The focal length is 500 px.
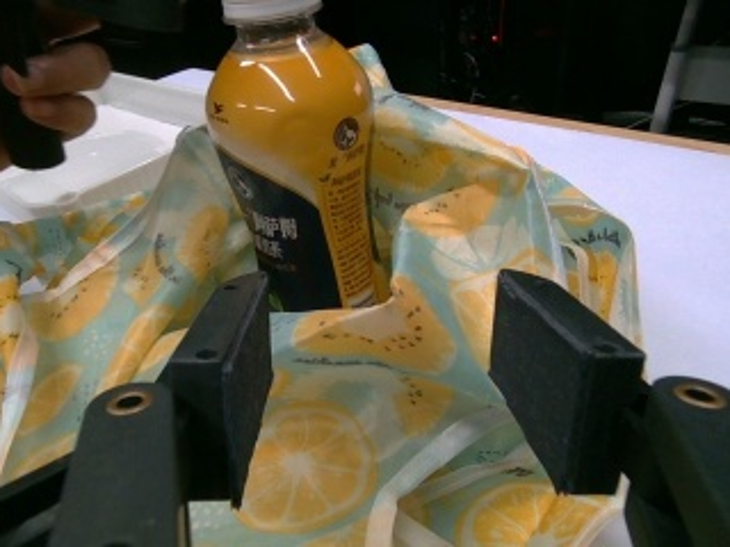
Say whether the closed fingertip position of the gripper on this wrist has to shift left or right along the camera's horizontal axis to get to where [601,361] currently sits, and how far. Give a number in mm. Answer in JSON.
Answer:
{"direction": "right", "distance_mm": 28}

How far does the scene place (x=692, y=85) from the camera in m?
1.439

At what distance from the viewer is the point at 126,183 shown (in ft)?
1.150

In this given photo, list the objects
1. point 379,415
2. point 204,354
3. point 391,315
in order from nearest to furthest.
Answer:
point 204,354
point 391,315
point 379,415

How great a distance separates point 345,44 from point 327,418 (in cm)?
167.1

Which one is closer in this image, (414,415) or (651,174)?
(414,415)

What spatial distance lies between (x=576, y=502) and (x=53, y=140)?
0.265 meters

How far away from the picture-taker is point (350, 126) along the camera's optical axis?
0.540 ft

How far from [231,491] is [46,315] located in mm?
177

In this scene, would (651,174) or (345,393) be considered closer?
(345,393)

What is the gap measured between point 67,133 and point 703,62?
1658mm

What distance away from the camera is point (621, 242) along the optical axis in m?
0.193

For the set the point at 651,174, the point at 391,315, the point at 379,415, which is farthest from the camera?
the point at 651,174

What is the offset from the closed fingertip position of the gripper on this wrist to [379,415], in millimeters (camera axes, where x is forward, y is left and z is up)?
(48, -1, -40)

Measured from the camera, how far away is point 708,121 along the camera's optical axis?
5.674 feet

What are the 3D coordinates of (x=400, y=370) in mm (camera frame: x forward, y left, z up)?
(150, -10, -29)

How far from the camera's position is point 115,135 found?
51.1 centimetres

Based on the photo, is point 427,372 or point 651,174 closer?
point 427,372

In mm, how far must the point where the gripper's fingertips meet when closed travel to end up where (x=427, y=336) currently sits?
36

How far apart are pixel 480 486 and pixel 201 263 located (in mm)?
143

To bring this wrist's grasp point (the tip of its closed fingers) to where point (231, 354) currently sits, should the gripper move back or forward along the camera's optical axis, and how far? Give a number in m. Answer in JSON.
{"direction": "back", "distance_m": 0.040}

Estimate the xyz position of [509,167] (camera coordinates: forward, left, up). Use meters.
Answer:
(0.172, -0.049, 0.036)

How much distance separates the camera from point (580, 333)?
73mm

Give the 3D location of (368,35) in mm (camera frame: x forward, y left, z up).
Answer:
(1602, -9, 772)

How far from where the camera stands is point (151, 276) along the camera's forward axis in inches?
8.19

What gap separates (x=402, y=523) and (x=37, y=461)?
0.131 metres

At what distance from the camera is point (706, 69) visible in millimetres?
1400
